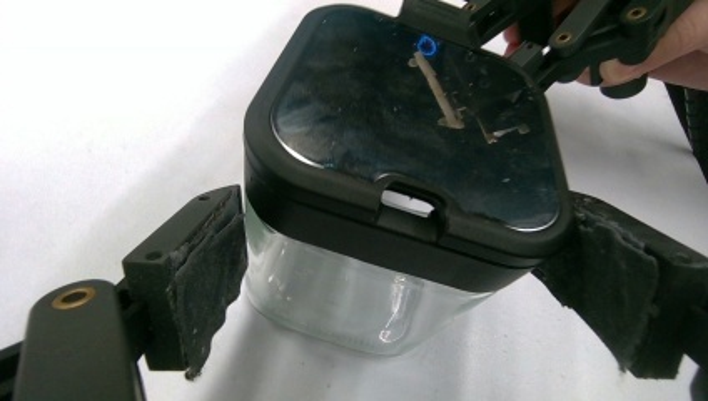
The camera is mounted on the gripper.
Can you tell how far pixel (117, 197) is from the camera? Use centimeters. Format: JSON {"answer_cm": 14.9}
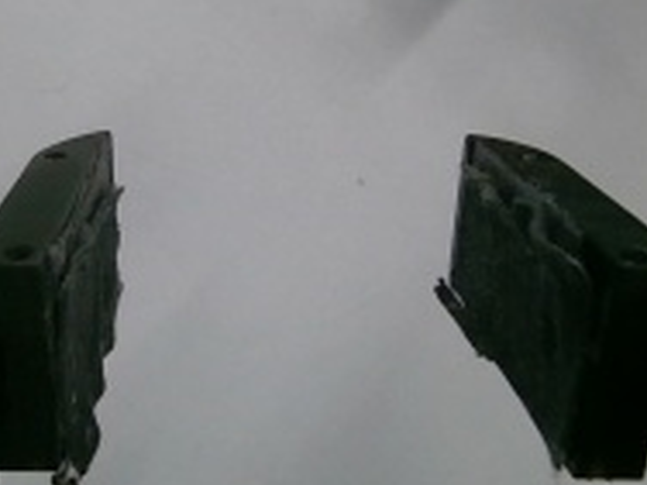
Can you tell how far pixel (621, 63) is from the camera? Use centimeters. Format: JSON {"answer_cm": 30.0}
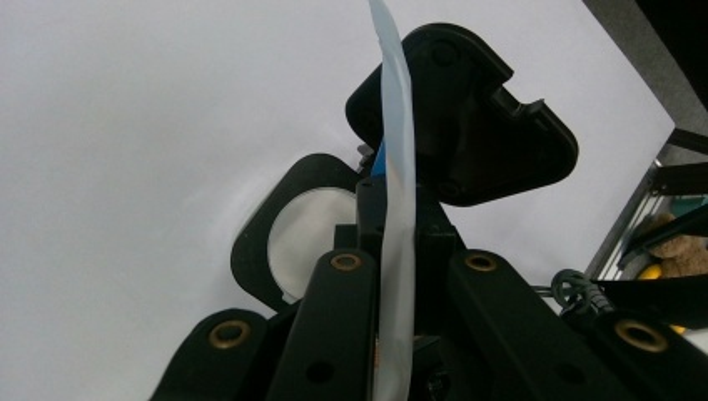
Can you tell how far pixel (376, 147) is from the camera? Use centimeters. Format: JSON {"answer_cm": 16.6}
